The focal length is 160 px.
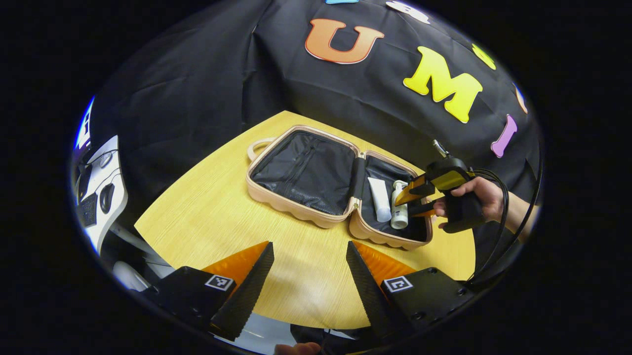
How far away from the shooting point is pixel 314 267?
0.239 metres

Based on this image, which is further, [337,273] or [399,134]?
[399,134]

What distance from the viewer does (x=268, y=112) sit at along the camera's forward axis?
25.61 inches

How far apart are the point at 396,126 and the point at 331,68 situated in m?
0.369

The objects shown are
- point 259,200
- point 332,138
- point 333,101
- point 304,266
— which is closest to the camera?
point 304,266

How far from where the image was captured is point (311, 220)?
279 millimetres

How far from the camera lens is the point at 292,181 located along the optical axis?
0.972 ft

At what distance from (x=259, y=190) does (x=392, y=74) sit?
1.987ft

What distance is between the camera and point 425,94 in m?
0.396

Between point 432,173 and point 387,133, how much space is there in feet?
1.343

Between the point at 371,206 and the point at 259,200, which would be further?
the point at 371,206

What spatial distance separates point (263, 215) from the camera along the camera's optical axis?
28.5cm

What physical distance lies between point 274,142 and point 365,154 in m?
0.254

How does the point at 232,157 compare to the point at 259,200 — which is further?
the point at 232,157

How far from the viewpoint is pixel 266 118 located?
0.675 metres

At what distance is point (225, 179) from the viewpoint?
0.309m

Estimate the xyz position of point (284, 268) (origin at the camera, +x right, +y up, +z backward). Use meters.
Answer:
(-0.052, -0.173, -0.223)

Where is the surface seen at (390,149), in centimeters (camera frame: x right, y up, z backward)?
(33.4, 15.2, -62.9)

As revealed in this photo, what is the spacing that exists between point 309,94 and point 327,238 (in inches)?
23.02

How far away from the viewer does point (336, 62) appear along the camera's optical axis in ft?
1.382

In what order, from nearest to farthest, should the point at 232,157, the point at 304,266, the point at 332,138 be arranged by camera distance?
the point at 304,266, the point at 232,157, the point at 332,138

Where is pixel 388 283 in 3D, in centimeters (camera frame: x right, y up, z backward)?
(4.1, -6.7, -6.2)

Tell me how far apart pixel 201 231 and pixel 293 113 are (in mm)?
614
